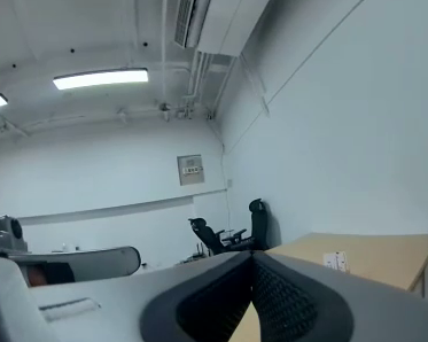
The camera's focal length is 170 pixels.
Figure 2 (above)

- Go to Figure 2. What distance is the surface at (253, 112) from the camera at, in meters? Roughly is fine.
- About 2.1 metres from the camera.
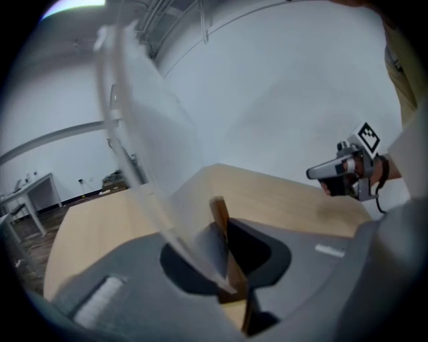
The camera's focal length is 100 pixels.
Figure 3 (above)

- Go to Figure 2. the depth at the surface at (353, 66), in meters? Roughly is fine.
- Roughly 0.7 metres.
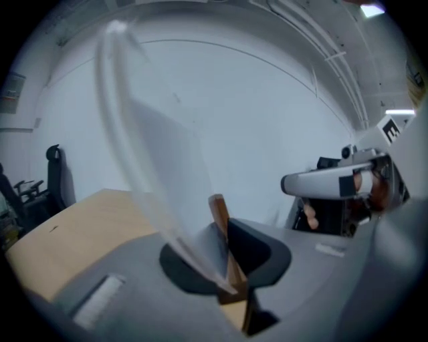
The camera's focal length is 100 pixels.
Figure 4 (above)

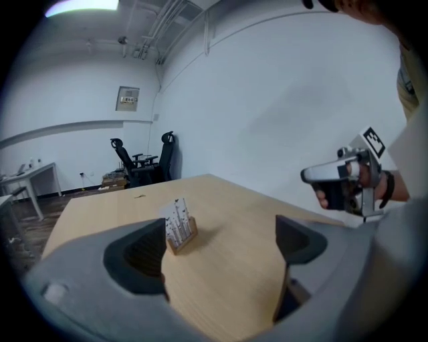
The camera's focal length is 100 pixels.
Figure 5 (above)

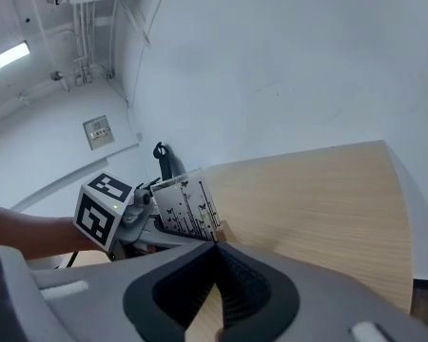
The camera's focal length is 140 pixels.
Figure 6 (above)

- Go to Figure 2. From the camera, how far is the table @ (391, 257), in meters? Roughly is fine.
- Around 0.5 metres.
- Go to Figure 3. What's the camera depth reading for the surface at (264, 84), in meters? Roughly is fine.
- Looks like 0.5 metres.
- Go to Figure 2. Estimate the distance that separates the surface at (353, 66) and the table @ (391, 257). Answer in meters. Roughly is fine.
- roughly 1.1 metres
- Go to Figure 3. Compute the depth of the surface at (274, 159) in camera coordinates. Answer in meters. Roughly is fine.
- 0.6 metres or so.
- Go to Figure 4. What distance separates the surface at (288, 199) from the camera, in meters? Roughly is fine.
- Close to 1.0 metres.
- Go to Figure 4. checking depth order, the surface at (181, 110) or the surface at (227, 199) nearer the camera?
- The surface at (181, 110), by the look of it.
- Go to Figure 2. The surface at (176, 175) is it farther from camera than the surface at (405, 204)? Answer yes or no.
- yes
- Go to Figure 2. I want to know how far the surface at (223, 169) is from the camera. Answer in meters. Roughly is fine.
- About 3.3 metres.
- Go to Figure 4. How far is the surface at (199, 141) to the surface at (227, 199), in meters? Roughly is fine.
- 0.5 metres or so.
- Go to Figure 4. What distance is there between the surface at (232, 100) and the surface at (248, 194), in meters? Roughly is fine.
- My estimate is 0.8 metres.
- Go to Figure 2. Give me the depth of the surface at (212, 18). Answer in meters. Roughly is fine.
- That's 1.3 metres.
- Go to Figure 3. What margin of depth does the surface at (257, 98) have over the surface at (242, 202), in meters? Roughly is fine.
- About 0.2 metres further away.
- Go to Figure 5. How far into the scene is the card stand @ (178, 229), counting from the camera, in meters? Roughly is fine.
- 0.2 metres, roughly.
